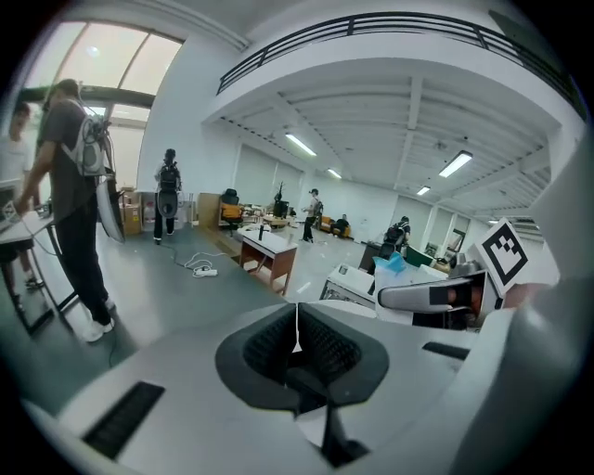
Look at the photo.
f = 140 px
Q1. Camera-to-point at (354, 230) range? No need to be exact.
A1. around 5.7 m

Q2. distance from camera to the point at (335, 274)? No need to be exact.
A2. around 1.2 m

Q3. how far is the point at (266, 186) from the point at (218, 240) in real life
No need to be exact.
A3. around 3.2 m

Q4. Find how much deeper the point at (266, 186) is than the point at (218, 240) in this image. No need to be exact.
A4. around 2.5 m

